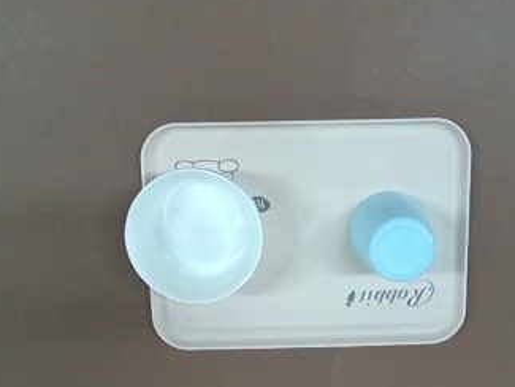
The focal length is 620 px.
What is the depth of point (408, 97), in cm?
56.6
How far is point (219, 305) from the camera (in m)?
0.604
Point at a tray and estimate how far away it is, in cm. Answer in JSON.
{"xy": [309, 316], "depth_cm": 60.7}
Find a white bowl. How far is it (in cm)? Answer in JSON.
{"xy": [194, 235], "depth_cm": 57.4}
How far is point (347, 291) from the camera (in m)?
0.603
